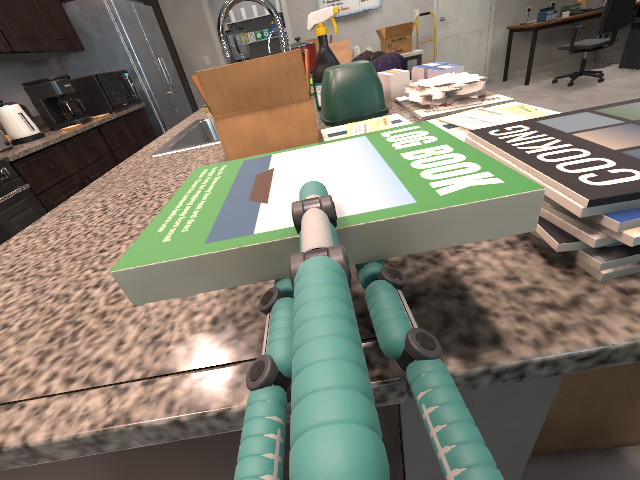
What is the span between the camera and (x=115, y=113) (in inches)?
98.59

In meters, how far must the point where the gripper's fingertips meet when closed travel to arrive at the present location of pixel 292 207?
0.050

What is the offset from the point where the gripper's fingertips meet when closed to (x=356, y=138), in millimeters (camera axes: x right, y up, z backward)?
(31, 93, -98)

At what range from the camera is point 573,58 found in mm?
4918

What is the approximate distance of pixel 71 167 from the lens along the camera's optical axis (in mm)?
1958

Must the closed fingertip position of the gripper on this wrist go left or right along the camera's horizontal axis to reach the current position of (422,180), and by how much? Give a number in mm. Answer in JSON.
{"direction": "right", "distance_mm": 57}

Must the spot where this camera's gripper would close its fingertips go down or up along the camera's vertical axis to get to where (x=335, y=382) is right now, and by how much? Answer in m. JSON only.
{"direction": "down", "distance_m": 0.022}

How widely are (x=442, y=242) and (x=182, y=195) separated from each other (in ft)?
0.610

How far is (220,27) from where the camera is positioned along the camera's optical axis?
3.192 feet

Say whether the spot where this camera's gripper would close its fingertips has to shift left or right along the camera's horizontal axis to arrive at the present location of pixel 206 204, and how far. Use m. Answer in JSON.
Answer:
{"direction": "left", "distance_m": 0.079}

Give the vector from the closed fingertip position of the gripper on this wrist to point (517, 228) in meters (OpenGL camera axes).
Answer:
(0.099, 0.009, 0.018)

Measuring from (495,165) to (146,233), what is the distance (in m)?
0.210

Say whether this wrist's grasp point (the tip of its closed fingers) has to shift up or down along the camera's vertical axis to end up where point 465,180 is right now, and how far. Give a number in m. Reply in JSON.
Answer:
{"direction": "up", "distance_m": 0.035}

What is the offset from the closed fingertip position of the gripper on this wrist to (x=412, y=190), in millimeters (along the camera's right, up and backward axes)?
(49, 30, 6)

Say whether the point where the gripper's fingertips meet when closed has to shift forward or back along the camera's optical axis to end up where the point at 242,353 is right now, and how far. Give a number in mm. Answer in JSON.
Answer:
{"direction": "forward", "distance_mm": 77}

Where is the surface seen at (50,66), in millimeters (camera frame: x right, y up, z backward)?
(-2392, 1540, -2728)

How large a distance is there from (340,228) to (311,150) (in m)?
0.139

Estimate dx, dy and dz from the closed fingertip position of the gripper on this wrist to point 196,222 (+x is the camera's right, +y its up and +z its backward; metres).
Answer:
(-0.077, 0.013, -0.011)

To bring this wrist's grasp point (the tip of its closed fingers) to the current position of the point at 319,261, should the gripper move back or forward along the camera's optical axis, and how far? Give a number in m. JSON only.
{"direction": "back", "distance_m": 0.088}

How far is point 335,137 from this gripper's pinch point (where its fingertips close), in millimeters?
596
